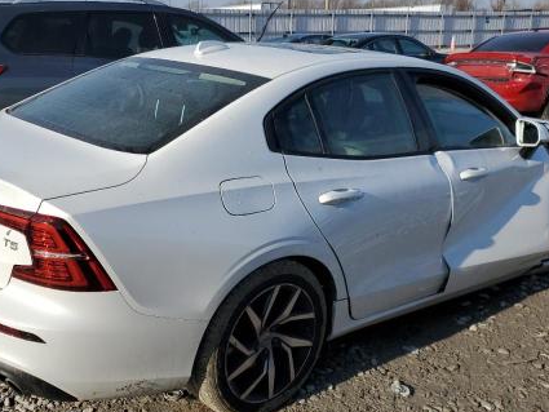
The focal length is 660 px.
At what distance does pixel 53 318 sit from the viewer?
222 cm

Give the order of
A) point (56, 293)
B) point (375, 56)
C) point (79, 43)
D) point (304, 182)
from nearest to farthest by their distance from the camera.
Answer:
point (56, 293) → point (304, 182) → point (375, 56) → point (79, 43)

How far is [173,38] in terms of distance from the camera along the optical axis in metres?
6.91

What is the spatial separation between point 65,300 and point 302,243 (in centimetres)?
102

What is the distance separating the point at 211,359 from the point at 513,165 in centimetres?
229

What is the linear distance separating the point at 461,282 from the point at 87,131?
2169mm

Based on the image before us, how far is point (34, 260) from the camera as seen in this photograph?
2.22 metres

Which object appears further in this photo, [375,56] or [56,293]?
[375,56]

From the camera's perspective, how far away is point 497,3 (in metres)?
75.0

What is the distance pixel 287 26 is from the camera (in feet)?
101

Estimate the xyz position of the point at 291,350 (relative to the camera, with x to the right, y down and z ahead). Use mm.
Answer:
(74, 650, 2974)

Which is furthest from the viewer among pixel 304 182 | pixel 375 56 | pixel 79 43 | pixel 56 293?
pixel 79 43

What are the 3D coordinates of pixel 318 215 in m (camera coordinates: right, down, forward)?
(0.19, 0.04, 2.87)

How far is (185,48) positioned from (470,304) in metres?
2.37

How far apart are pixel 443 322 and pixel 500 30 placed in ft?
119

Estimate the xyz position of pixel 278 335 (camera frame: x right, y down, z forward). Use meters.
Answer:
(0.02, 0.57, 2.90)

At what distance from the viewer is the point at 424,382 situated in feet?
10.8

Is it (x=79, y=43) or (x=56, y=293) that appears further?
(x=79, y=43)

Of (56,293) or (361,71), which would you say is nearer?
(56,293)

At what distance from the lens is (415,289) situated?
3.45m

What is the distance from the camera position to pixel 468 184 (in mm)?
3639

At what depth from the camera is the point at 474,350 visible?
3.66m

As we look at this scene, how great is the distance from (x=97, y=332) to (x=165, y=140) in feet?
2.68
